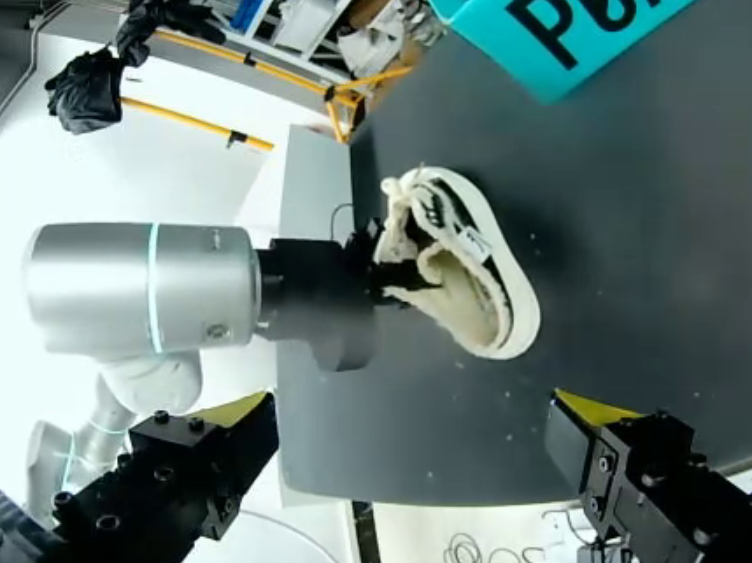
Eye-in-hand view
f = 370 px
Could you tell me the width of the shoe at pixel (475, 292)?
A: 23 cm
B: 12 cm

B: 12 cm

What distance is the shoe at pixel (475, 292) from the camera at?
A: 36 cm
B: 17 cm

A: 36 cm

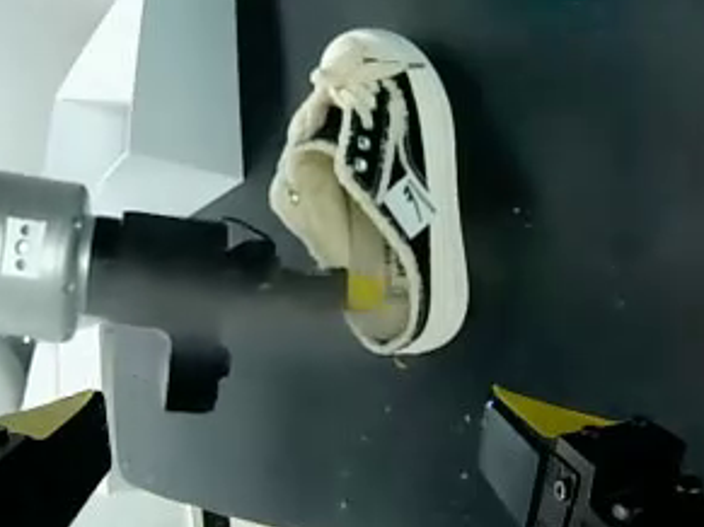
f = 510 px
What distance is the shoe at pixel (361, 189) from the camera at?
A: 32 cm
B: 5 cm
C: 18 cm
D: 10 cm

A: 32 cm

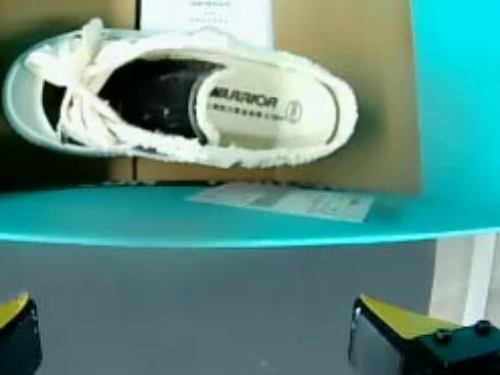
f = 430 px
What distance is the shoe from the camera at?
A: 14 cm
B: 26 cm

B: 26 cm

